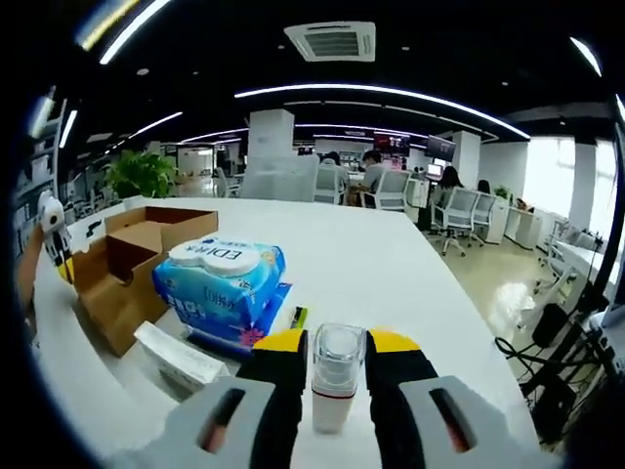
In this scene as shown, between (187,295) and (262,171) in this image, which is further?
(262,171)

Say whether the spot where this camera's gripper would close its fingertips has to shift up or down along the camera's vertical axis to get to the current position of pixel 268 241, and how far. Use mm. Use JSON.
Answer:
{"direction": "up", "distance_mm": 46}

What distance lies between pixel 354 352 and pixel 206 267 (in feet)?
0.493

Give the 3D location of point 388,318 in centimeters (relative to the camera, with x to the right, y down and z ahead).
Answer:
(8.9, 12.1, 28.8)

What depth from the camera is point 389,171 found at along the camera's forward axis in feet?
7.533

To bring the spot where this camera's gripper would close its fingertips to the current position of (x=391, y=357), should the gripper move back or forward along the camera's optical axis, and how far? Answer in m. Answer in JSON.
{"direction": "back", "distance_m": 0.051}

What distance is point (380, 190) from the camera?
239.3 centimetres

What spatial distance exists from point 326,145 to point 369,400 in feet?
18.141

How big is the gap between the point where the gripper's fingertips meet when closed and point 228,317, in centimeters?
11.0

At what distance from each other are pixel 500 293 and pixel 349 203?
7.689 feet

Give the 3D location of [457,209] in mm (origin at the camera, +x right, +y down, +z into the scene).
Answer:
(1651, -371, 2274)

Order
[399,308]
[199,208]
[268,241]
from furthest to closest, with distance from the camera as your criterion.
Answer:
[199,208] > [268,241] > [399,308]

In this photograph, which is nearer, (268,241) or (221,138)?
(268,241)

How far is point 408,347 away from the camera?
0.083m

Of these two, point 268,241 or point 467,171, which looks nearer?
point 268,241

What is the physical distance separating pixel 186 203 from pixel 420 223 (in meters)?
3.328

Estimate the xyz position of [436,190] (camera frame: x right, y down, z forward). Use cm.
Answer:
(148.5, -67.4, 254.8)

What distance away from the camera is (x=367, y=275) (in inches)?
16.09

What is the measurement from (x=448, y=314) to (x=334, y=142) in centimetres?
537.1

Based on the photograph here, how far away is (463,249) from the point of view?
2.548 m

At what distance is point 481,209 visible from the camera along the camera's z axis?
2.459 m

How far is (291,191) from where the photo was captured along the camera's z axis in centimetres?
109.1

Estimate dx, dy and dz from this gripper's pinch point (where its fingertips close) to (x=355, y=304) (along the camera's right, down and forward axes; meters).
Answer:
(0.031, 0.051, 0.191)

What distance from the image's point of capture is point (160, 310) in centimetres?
22.4

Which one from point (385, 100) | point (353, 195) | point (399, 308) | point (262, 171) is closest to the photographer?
point (399, 308)

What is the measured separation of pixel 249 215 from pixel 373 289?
1.988 ft

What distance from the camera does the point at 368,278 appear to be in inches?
15.50
